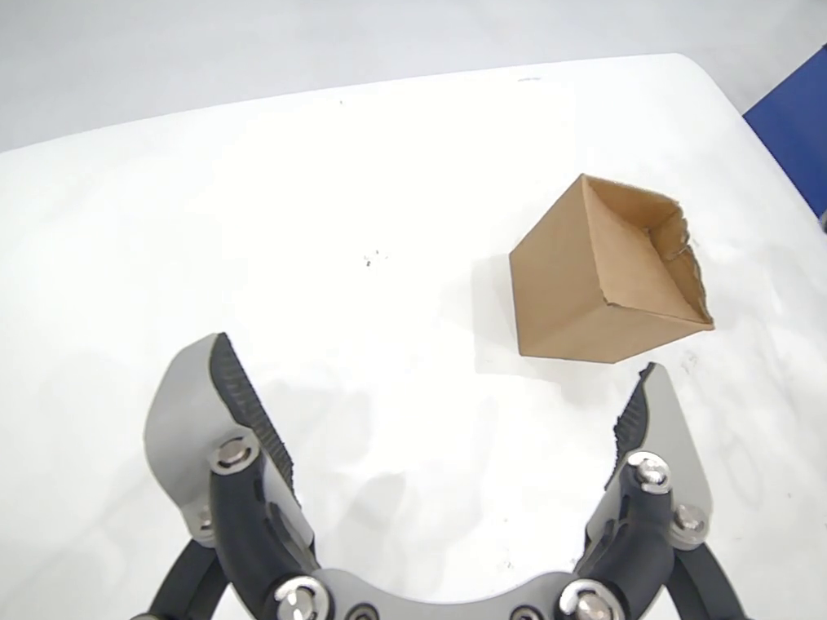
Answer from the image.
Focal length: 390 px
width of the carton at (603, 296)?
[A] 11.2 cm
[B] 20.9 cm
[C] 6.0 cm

A

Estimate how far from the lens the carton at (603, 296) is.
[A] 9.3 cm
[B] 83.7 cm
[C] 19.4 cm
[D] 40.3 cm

C

